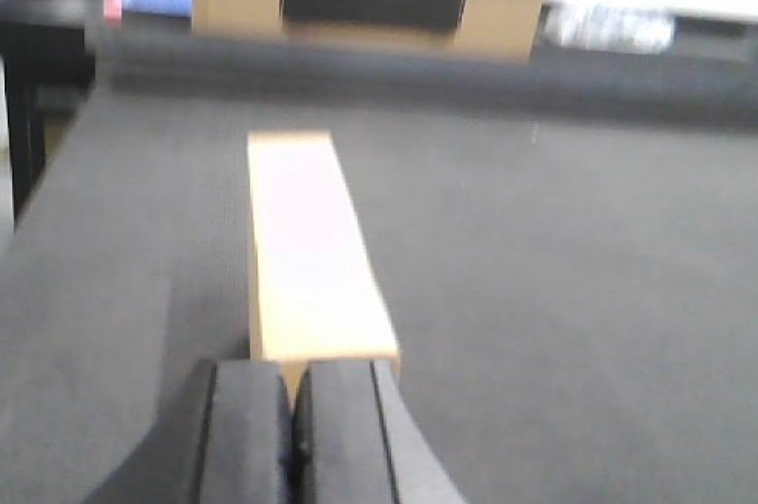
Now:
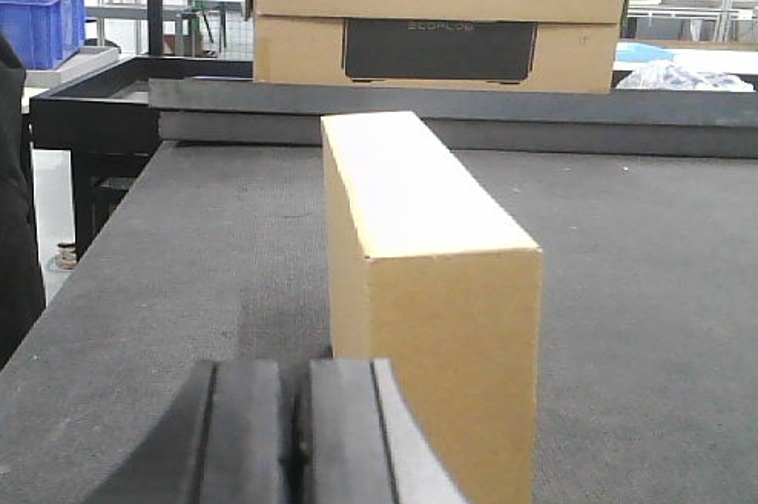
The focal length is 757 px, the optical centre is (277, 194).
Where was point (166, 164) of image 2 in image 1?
[102, 114]
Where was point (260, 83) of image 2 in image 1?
[197, 34]
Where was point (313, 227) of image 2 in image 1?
[241, 196]
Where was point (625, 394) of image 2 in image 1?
[490, 386]
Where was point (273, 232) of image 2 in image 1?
[204, 200]
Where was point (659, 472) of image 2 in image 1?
[503, 464]
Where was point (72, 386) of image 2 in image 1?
[16, 374]
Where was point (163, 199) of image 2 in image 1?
[99, 156]
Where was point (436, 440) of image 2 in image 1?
hidden
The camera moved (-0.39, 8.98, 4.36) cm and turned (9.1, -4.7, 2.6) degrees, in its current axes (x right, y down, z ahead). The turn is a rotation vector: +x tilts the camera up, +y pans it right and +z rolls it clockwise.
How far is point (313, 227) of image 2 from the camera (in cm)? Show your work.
Match in image 1: (241, 196)
Lens distortion: small
With the camera's turn undone = (241, 196) rotated by (-9.1, 4.7, -2.6) degrees = (306, 318)
Shift in y = 318 − 227 = 91 px
Pixels from centre = 318 − 194 = 124 px
Depth = (focal length × move down − pixels from centre × move ahead) / shift = (757 × 8.98 − 124 × 4.36) / 91 = (6797.86 − 540.64) / 91 = 6257.22 / 91 = 68.8 cm
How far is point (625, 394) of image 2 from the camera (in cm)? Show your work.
Match in image 1: (490, 386)
Lens distortion: small
With the camera's turn undone = (490, 386) rotated by (-9.1, 4.7, -2.6) degrees = (585, 516)
Shift in y = 516 − 394 = 122 px
Pixels from centre = 516 − 194 = 322 px
Depth = (focal length × move down − pixels from centre × move ahead) / shift = (757 × 8.98 − 322 × 4.36) / 122 = (6797.86 − 1403.92) / 122 = 5393.94 / 122 = 44.2 cm
